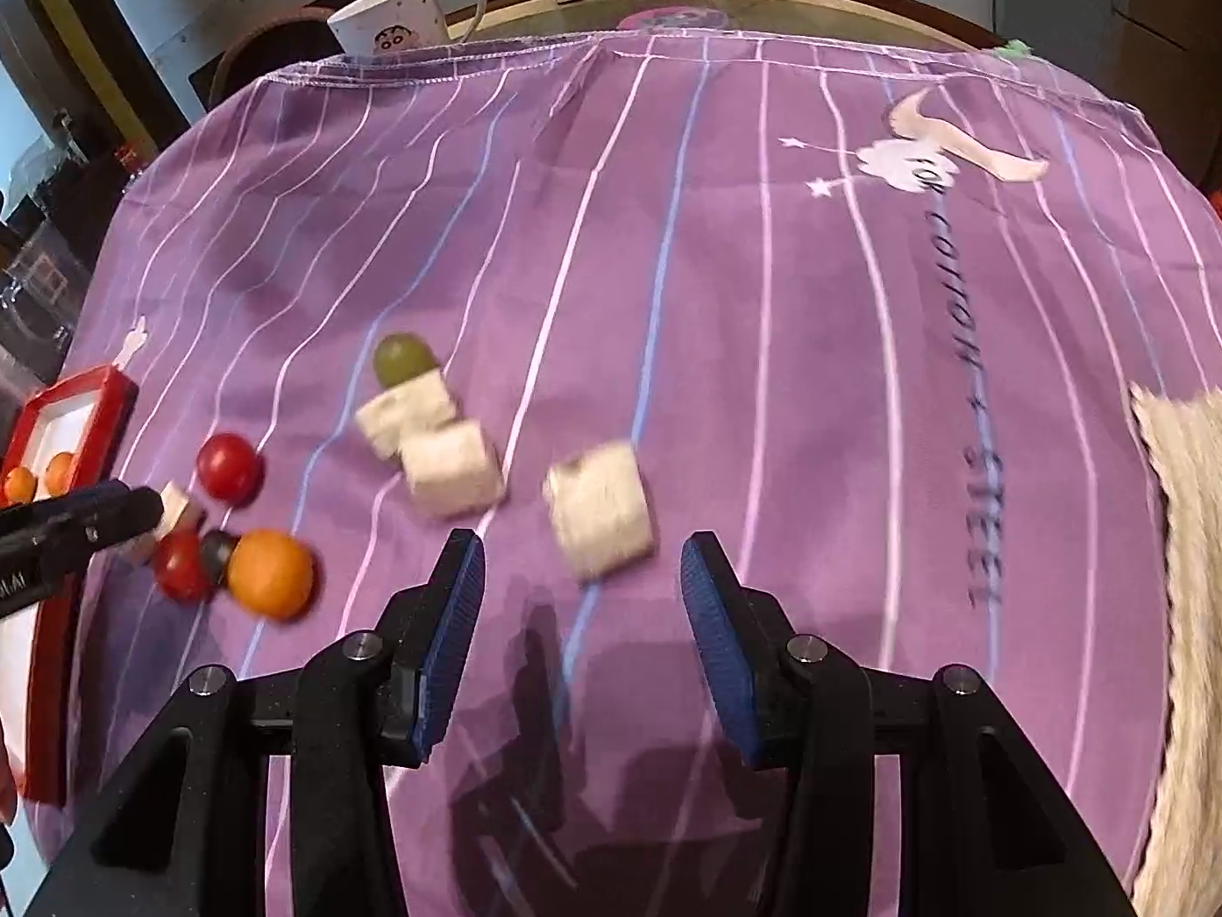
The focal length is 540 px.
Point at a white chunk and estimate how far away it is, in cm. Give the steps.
Location: (601, 518)
Endpoints: (583, 454), (617, 571)
Apparent span = √((617 - 583)² + (571 - 454)²) = 122 px
Physical span ≈ 3.6 cm
Depth = focal length · physical span / apparent span = 540 · 3.6 / 122 = 15.9 cm
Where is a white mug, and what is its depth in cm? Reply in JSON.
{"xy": [394, 25], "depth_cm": 34.7}
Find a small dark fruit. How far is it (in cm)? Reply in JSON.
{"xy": [216, 551], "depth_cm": 17.6}
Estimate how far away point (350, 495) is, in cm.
19.6
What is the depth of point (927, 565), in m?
0.13
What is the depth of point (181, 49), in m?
1.14
